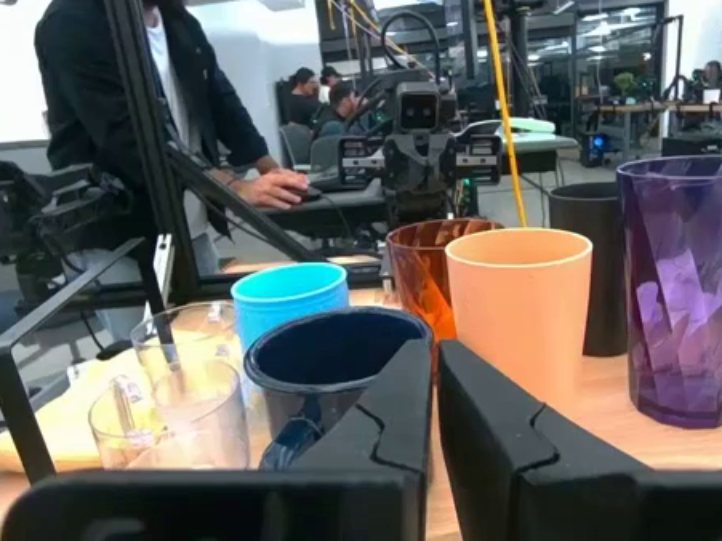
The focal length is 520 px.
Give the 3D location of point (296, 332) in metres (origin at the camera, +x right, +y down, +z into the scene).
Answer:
(-0.039, 0.038, 0.325)

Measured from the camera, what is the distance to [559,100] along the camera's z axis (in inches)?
178.27

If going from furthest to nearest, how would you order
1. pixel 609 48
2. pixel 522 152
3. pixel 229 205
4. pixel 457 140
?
pixel 609 48 > pixel 522 152 > pixel 229 205 > pixel 457 140

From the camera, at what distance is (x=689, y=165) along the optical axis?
12.60 inches

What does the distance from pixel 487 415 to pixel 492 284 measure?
0.597 feet

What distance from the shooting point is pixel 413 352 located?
0.321 feet

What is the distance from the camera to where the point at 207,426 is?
25.8cm

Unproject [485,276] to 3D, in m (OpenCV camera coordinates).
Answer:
(0.060, 0.003, 0.247)

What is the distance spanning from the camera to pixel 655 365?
0.31 m

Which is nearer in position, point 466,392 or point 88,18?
point 466,392

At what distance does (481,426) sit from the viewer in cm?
7.3

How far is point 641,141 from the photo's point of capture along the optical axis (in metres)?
4.28

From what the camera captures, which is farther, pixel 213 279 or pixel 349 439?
pixel 213 279

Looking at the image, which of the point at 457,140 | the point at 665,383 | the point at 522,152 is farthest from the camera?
the point at 522,152

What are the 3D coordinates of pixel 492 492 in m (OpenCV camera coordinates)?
(0.018, 0.030, 0.069)

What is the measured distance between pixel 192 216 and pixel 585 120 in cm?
450.9

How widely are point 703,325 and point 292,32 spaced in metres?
4.80

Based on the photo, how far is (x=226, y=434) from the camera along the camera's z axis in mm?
266

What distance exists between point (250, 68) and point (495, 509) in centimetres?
501.7

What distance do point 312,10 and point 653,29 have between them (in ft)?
9.51

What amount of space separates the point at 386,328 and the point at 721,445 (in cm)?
20.7

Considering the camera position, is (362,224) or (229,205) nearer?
(229,205)

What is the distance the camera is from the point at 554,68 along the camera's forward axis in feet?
14.65
